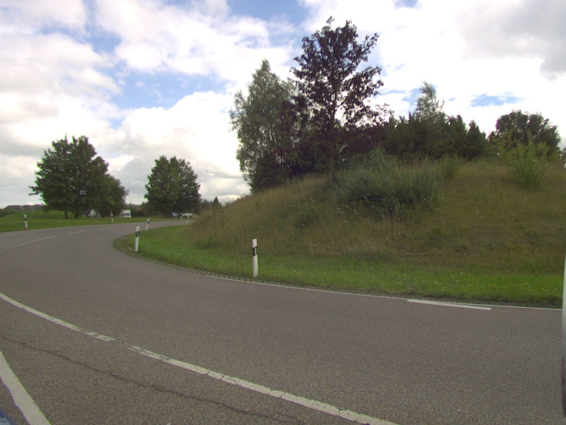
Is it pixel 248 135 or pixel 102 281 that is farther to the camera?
pixel 248 135

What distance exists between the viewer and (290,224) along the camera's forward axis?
57.0 feet

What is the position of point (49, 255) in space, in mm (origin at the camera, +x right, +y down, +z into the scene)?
(-8834, 1587, 15038)

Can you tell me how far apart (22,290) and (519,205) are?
1580 centimetres

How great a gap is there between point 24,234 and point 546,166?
1234 inches

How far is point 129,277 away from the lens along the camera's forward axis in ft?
33.8

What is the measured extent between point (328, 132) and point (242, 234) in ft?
24.1

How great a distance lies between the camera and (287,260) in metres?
14.5

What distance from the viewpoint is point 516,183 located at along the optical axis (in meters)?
16.5

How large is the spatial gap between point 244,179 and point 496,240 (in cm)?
2055

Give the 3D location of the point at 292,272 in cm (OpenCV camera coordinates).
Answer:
(30, 184, 1235)

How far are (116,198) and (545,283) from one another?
66.1 m

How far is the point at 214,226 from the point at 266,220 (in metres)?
5.06

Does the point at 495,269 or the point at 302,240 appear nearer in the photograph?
the point at 495,269

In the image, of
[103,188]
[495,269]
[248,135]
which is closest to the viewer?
[495,269]

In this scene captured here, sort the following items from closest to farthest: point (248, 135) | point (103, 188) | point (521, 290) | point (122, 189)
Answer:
point (521, 290) → point (248, 135) → point (103, 188) → point (122, 189)

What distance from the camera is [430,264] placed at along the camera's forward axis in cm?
1216

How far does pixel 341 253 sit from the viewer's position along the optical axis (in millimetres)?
13812

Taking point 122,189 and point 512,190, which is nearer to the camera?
point 512,190

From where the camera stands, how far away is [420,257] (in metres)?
12.6

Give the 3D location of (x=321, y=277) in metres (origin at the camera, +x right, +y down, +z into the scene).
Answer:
(1.09, 1.78, 10.98)

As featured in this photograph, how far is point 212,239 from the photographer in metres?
18.8

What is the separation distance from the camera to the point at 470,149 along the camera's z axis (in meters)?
26.5
